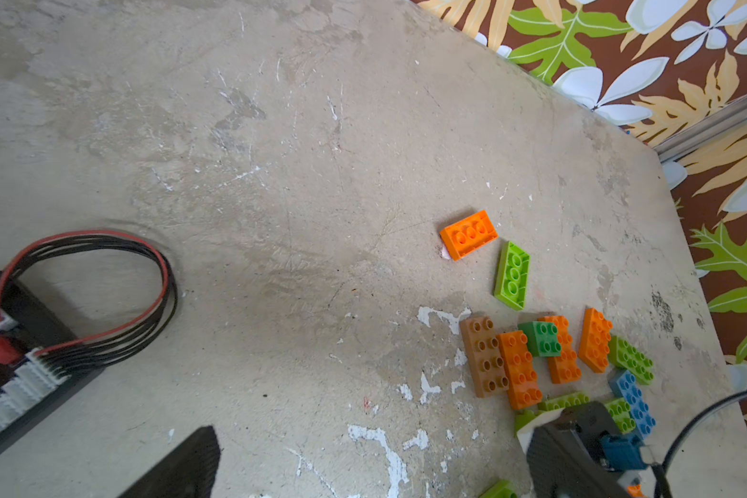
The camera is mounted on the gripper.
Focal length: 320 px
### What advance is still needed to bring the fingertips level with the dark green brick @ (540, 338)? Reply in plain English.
19 cm along the approach axis.

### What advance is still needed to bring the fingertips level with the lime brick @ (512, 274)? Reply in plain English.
24 cm along the approach axis.

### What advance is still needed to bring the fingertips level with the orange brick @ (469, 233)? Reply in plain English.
24 cm along the approach axis.

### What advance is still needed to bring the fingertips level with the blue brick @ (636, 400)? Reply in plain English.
20 cm along the approach axis.

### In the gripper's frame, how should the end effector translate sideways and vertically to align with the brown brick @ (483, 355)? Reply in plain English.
The gripper should go 10 cm right and 11 cm down.

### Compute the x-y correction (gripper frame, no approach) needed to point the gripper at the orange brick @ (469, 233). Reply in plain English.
Move 9 cm right and 4 cm down.

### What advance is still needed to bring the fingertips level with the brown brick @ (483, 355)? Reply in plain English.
16 cm along the approach axis.

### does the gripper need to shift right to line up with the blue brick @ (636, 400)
yes

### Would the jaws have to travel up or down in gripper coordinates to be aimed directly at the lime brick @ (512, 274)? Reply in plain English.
For pointing at the lime brick @ (512, 274), the required vertical shift in gripper coordinates is down.

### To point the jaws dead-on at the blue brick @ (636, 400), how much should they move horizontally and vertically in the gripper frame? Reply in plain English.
The alignment correction needed for the blue brick @ (636, 400) in the end effector's frame is 30 cm right and 21 cm down.

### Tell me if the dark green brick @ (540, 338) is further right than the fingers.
yes

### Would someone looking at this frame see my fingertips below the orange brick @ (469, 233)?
Yes.

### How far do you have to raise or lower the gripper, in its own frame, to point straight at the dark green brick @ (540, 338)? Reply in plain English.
You'd move 12 cm down.

